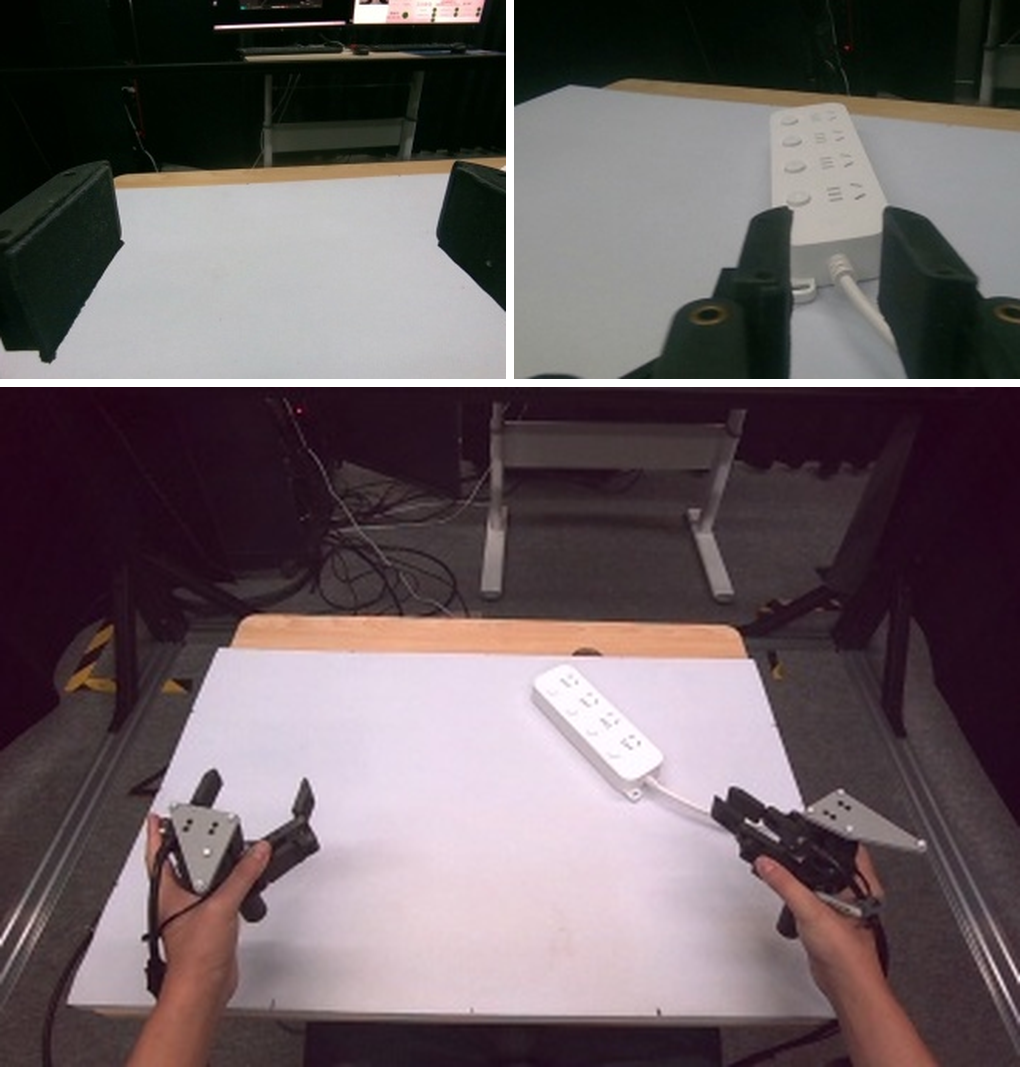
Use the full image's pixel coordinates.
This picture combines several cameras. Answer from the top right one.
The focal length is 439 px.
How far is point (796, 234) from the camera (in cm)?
23.7
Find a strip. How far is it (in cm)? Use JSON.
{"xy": [821, 180], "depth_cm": 28.3}
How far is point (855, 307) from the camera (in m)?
0.21
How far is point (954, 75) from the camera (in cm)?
173.8
